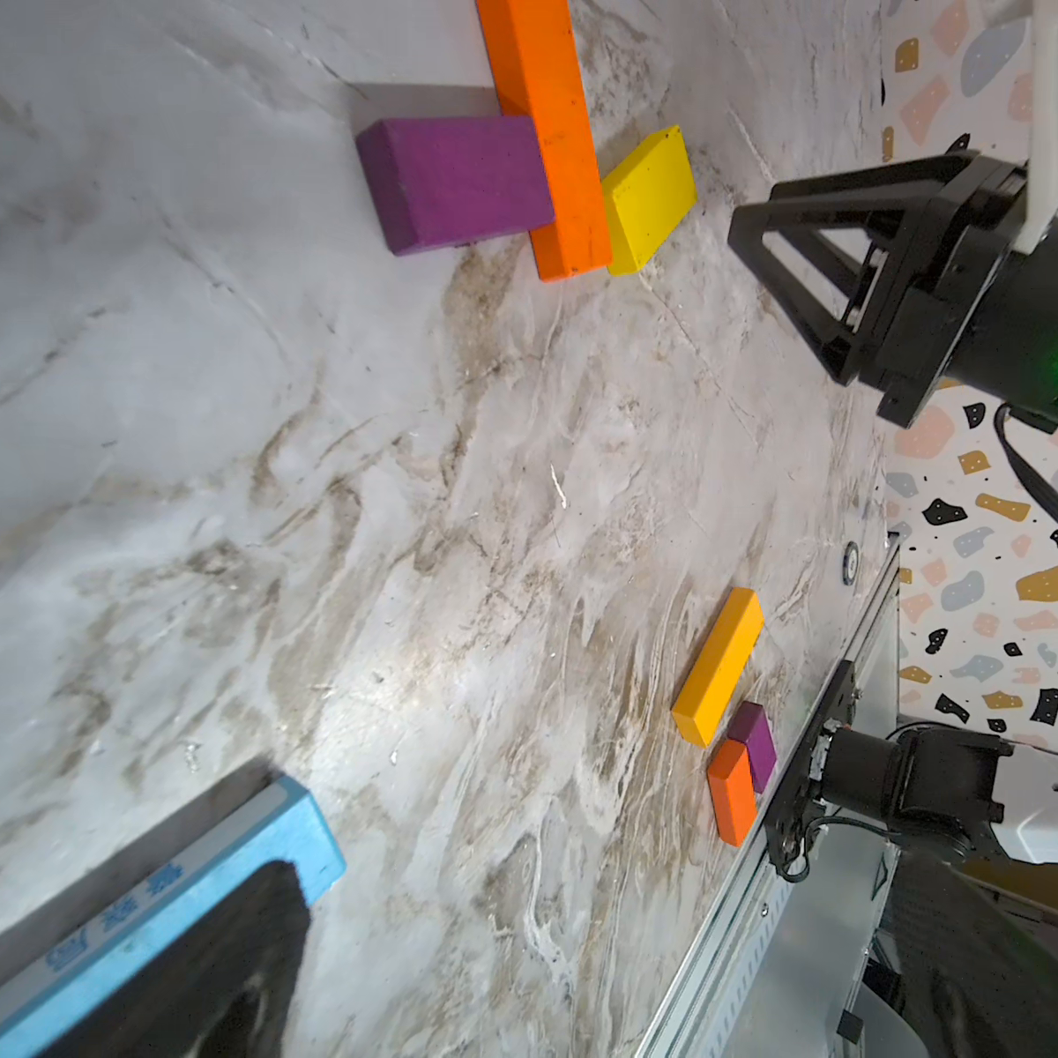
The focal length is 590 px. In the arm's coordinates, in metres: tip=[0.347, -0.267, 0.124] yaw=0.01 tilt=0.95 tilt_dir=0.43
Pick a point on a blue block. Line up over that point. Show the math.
Blue block: at (166, 907)
Spot straight below the gripper: (283, 714)
Error right in the image ~ -0.032 m
Error up in the image ~ -0.029 m
Image right, in the arm's axes = (cos(yaw), sin(yaw)) = (cos(0.01), sin(0.01)) = (1.000, 0.010)
Image up, in the arm's axes = (-sin(yaw), cos(yaw)) = (-0.010, 1.000)
Move = error right * image right + error up * image up = -0.032 * (1.000, 0.010) + (-0.029) * (-0.010, 1.000) = (-0.032, -0.029) m
New position = tip + move = (0.347, -0.267) + (-0.032, -0.029) = (0.315, -0.296) m
Distance to move = sqrt((-0.032)**2 + (-0.029)**2) = 0.043 m
Lined up before the move (within 0.02 m)? 0.043 >= 0.02, so no
